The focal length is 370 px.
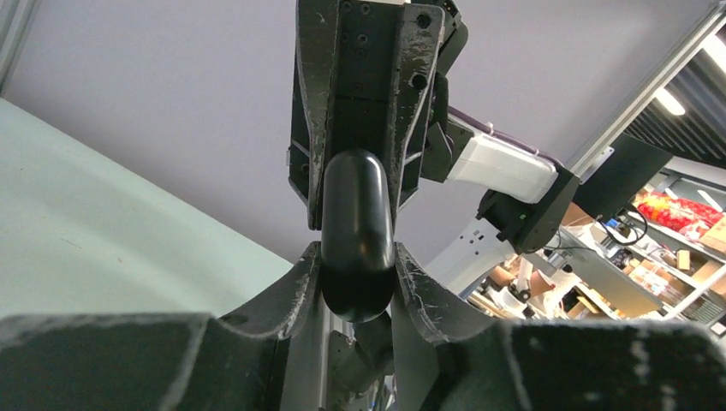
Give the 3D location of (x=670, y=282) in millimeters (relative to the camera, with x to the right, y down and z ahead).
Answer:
(2815, 712, 3365)

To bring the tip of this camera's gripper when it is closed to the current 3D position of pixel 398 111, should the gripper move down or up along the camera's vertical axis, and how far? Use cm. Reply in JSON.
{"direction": "up", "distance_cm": 6.4}

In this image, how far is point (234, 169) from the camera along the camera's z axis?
76.5 cm

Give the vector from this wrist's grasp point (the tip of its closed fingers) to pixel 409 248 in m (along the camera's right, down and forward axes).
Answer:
(0.104, 0.081, 0.716)

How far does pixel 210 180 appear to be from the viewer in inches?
30.26

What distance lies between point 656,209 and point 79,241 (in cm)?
490.3

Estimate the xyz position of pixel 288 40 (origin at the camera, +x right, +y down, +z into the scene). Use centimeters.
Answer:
(-14.4, -31.0, 68.8)

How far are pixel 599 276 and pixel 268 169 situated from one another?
34.55 inches

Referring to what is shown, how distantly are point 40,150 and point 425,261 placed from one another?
2.499ft

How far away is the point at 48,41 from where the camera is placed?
65.6 cm

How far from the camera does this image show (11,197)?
18.98 inches

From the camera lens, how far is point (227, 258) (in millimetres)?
667

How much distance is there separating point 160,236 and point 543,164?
581mm

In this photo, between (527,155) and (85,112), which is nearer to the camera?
(527,155)

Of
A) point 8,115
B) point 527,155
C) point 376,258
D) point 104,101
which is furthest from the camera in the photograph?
point 104,101

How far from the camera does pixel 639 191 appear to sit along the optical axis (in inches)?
33.15

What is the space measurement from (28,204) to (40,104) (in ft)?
1.053

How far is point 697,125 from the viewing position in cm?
342.2

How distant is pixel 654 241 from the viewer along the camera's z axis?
3761 mm

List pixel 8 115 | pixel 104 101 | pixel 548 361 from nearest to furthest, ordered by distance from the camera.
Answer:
pixel 548 361
pixel 8 115
pixel 104 101

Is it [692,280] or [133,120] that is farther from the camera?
[692,280]

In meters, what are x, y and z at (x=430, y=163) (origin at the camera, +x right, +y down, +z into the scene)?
(0.056, -0.037, 0.323)

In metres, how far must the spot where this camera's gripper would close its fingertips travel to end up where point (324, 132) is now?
0.059

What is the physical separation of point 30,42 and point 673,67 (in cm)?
122.0

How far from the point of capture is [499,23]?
69.5 cm

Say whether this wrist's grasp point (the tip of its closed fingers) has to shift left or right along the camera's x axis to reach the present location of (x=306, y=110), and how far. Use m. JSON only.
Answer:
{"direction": "left", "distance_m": 0.026}

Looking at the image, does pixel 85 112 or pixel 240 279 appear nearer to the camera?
pixel 240 279
